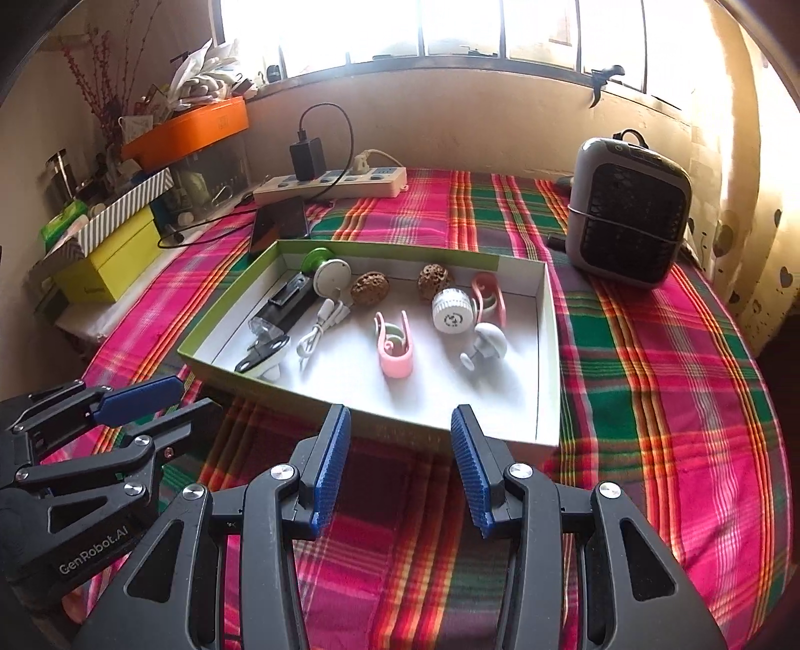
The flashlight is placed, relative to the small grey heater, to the left in this shot.
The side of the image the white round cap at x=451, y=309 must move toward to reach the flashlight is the left.
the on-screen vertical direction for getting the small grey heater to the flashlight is down
